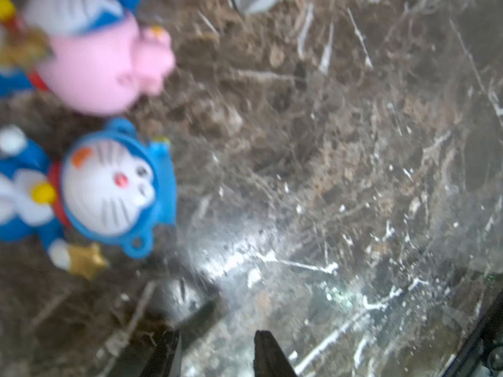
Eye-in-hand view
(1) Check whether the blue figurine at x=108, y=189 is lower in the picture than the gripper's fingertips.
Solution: no
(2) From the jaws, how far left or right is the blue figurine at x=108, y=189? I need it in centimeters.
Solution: left: 2.7 centimeters
